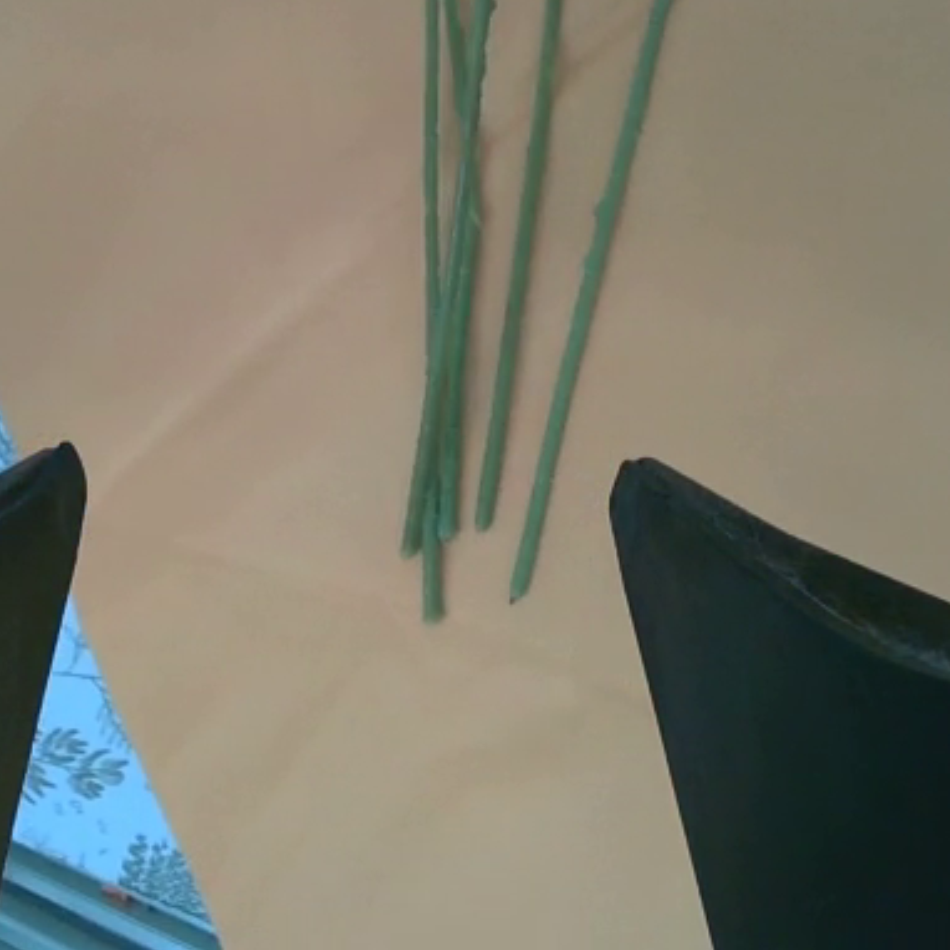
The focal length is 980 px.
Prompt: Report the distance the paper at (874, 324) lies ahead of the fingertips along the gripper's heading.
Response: Roughly 10.7 cm ahead of the tips.

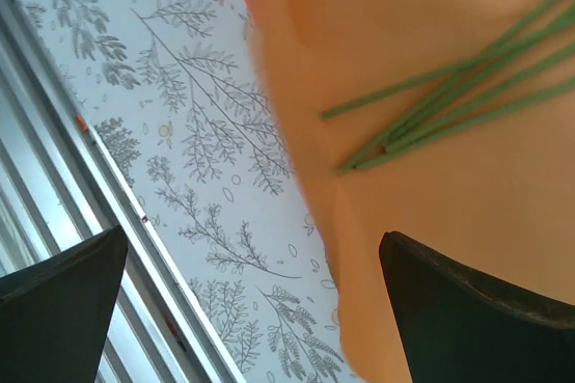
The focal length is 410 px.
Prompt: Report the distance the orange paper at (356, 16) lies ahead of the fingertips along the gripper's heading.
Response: Roughly 16.5 cm ahead of the tips.

